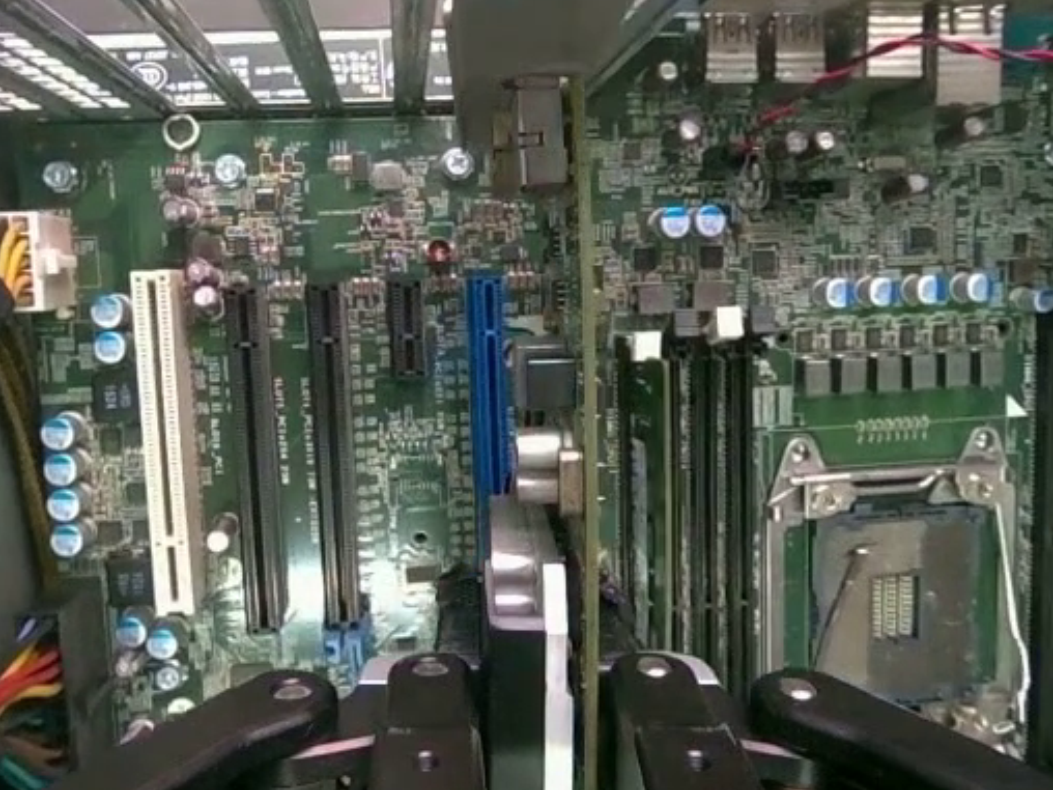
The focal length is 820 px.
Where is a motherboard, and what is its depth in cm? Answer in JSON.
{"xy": [322, 345], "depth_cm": 20.5}
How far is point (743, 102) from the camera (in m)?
0.217
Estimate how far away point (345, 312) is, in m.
0.209
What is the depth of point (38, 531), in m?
0.208
